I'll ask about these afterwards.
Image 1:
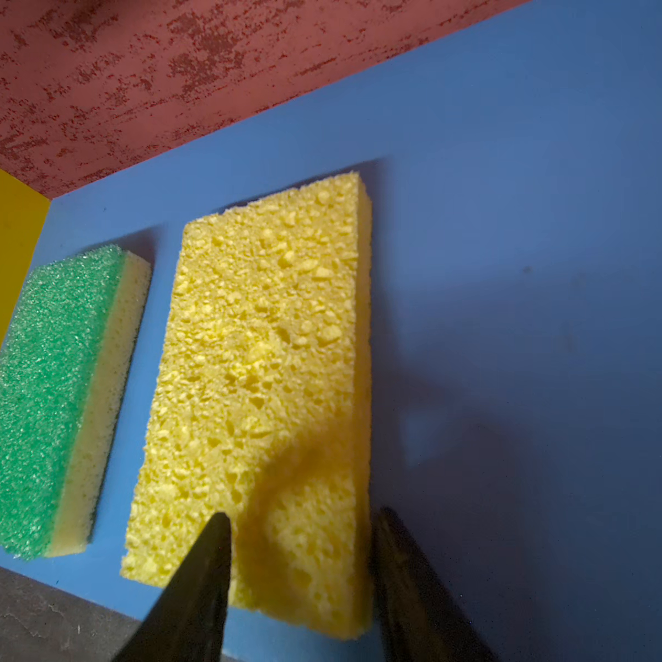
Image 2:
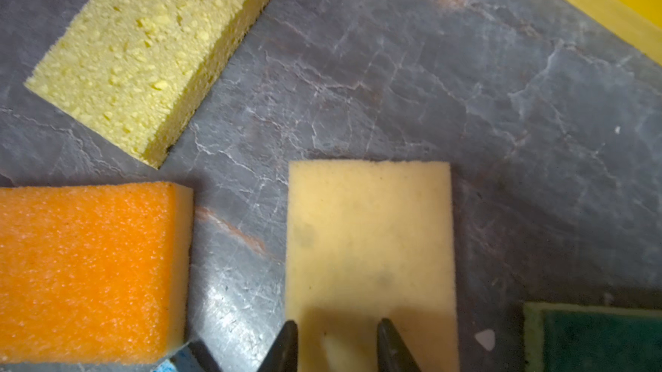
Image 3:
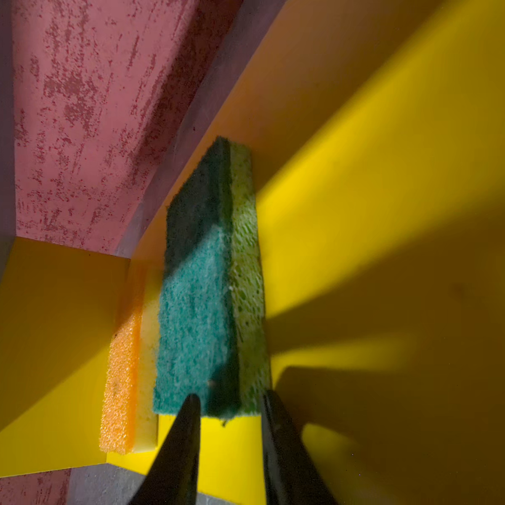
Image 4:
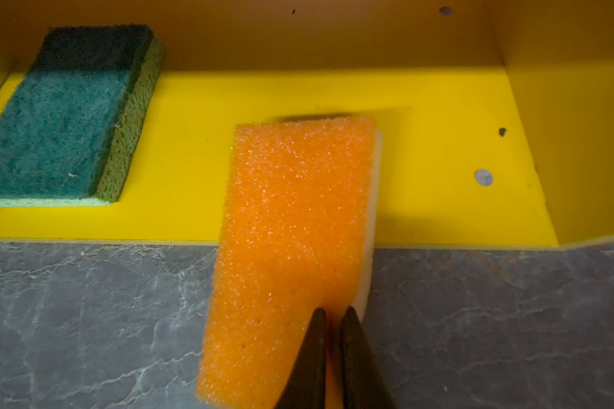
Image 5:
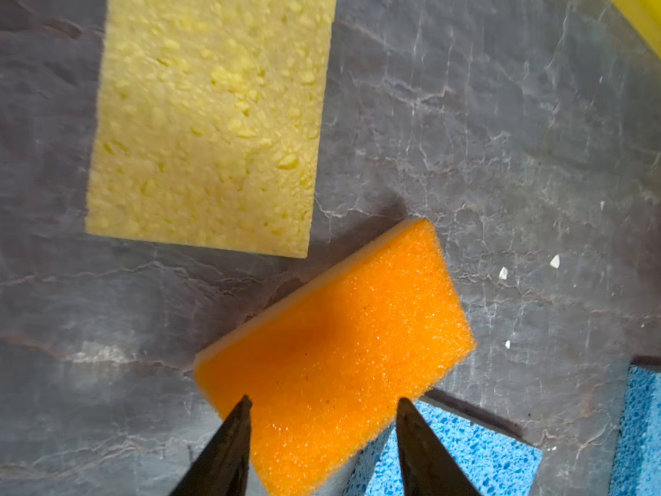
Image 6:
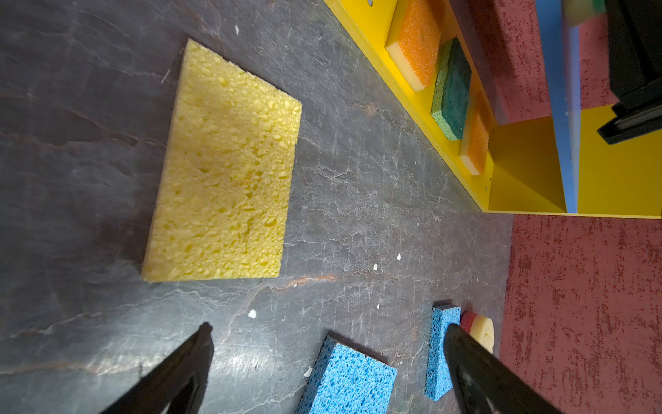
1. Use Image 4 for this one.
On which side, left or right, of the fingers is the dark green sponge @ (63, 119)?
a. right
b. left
b.
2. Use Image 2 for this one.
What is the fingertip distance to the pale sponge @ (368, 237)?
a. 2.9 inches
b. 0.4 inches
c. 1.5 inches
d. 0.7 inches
c.
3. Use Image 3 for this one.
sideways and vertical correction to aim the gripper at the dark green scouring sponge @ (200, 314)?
Left by 0.4 inches and up by 0.4 inches.
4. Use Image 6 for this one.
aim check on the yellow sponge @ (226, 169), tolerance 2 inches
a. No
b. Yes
a.
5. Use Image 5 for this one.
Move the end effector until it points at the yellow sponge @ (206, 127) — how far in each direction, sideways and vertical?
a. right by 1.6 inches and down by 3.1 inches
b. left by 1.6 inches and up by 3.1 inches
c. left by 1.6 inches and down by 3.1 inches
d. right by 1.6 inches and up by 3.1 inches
b.
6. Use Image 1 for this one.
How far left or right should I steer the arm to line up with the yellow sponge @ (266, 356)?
Left by 0.3 inches.
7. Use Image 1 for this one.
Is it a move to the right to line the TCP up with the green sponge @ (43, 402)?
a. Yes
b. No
b.
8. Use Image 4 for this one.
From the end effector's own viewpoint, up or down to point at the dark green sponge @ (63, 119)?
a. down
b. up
b.
